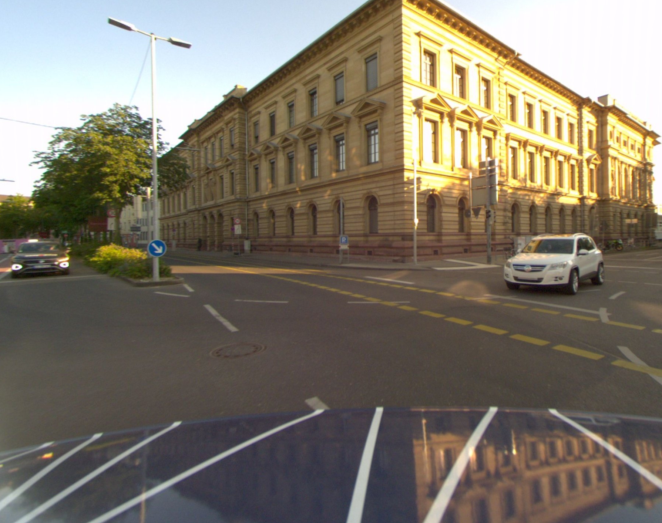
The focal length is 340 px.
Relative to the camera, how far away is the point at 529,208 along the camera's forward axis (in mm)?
27338

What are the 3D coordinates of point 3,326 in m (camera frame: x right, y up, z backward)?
(-6.41, -1.24, -7.88)

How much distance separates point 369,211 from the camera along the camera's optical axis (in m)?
22.6

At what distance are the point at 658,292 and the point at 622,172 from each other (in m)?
41.8

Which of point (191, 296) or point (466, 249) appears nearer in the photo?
point (191, 296)

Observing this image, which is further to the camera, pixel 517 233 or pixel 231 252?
pixel 231 252

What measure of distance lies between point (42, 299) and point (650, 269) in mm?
22979

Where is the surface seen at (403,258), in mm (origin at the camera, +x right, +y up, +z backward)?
(4652, 201, -20782)

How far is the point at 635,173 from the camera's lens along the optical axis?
40.5 metres

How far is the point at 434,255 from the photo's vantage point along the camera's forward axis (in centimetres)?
2087

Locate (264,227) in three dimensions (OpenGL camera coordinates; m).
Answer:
(-6.23, 3.48, -34.39)

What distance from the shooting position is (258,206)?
116ft

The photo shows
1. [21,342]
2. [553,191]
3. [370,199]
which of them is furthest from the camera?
[553,191]

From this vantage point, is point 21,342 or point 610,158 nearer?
point 21,342

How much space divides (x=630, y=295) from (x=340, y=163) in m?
20.4

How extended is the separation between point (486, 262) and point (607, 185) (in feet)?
93.8

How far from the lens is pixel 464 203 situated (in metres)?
22.8

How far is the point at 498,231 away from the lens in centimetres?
2444

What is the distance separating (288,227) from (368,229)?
10464 millimetres

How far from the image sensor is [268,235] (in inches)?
1334

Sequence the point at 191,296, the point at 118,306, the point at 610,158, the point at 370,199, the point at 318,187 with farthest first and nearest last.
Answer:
the point at 610,158 > the point at 318,187 > the point at 370,199 > the point at 191,296 > the point at 118,306

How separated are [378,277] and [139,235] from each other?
77874 mm

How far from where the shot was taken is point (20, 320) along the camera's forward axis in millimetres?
8372
